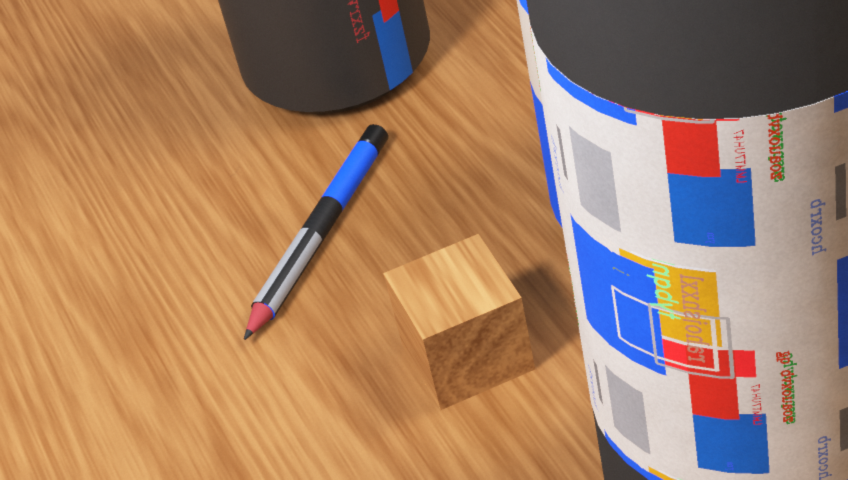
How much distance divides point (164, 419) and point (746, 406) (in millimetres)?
186

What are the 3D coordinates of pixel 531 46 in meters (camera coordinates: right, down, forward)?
(0.028, -0.050, 0.464)

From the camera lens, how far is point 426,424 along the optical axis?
0.47 meters

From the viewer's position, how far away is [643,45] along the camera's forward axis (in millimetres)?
305

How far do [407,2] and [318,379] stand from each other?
13.2 centimetres

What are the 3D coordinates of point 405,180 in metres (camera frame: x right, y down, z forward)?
(-0.006, -0.018, 0.542)

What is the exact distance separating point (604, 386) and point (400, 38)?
199 millimetres

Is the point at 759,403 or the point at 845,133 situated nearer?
the point at 845,133

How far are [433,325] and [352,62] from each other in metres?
0.12

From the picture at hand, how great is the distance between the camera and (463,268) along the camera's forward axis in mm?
471

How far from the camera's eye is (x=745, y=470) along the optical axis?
1.238 feet

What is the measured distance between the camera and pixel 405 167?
0.55m

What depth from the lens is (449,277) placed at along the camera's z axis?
0.47 meters

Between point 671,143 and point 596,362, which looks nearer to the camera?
point 671,143

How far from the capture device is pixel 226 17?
55.9 centimetres

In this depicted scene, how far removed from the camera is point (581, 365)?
1.565ft

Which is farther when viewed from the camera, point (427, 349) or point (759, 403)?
point (427, 349)
